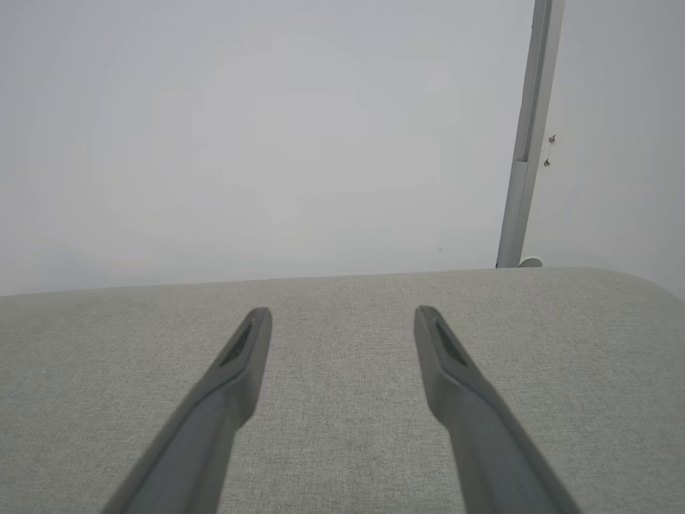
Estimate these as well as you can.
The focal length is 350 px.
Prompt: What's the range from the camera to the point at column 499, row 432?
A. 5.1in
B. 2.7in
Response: B

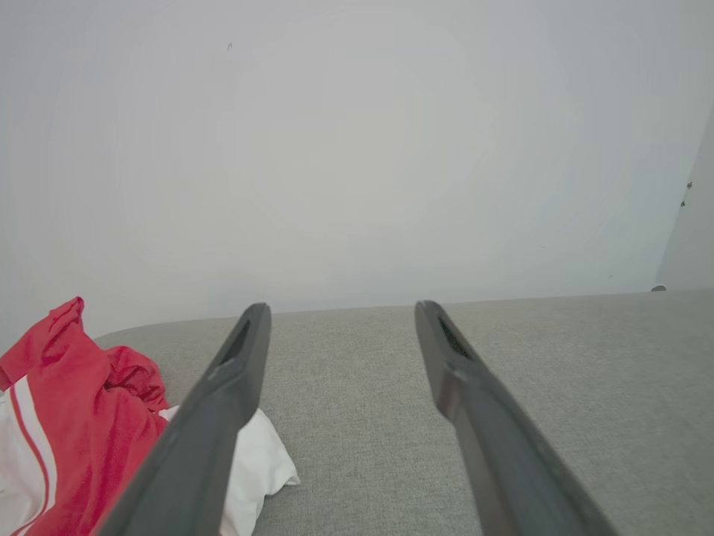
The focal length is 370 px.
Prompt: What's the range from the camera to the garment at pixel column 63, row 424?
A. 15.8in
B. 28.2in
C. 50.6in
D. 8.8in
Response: D

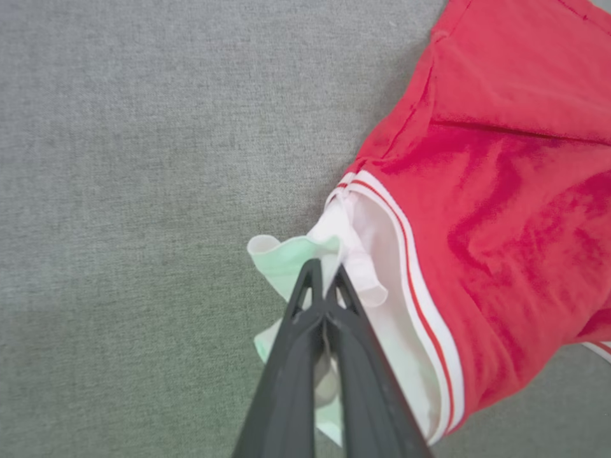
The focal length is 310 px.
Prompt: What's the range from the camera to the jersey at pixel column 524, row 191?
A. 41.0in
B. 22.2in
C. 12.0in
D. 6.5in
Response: D

